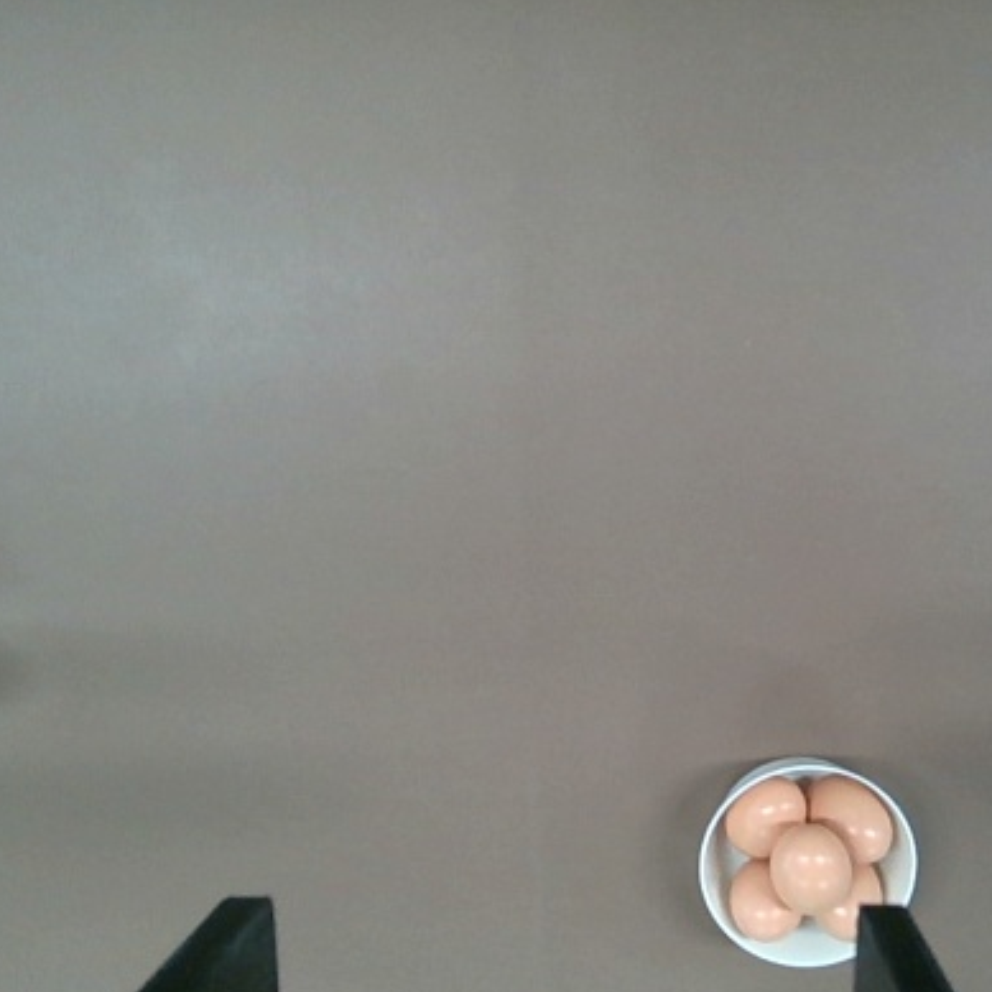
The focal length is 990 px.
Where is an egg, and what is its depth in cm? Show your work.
Location: (763, 814)
Opposite edges: (736, 844), (797, 783)
Size in the image = √((797 − 736)² + (844 − 783)²) = 86 px
Real size ≈ 4.8 cm
Depth = focal length × real size / size in the image = 990 × 4.8 / 86 = 55.3 cm
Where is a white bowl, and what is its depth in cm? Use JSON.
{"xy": [807, 949], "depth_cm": 54.6}
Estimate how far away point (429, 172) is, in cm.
52.6
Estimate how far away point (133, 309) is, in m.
0.543
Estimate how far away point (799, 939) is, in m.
0.547
